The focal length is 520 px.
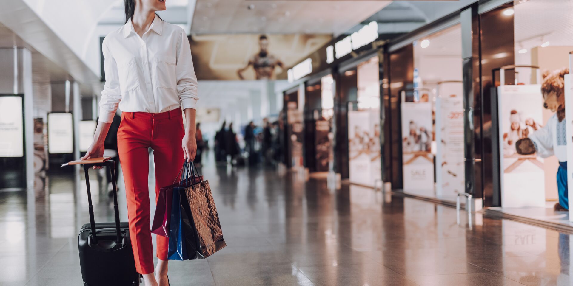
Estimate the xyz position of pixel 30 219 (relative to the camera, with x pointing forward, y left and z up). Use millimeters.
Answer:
(5793, 2851, -854)

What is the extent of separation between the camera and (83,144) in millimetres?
16797

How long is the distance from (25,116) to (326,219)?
159 inches

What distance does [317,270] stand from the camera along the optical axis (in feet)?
11.0

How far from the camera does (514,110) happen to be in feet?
20.7

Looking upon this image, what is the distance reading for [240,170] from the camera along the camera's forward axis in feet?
52.2

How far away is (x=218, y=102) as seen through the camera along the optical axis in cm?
4741

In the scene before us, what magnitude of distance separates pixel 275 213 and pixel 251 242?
6.21ft

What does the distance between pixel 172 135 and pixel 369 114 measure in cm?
893

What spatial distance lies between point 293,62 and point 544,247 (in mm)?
10346

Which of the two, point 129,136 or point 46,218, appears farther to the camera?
point 46,218

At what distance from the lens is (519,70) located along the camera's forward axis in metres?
6.37

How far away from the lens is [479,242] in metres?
4.31

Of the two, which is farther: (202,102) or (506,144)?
(202,102)

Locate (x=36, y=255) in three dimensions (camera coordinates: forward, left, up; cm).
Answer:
(387, 187, -84)

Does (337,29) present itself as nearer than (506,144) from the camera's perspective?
No

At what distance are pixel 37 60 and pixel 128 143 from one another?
30.0 ft

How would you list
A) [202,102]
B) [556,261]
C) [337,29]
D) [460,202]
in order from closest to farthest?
1. [556,261]
2. [460,202]
3. [337,29]
4. [202,102]

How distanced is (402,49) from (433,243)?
5226mm

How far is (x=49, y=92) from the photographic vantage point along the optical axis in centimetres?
1149

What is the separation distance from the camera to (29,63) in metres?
8.03

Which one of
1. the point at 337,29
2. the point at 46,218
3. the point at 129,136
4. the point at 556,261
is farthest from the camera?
the point at 337,29

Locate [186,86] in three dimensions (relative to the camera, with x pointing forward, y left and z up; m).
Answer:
(2.44, 0.47, 0.27)
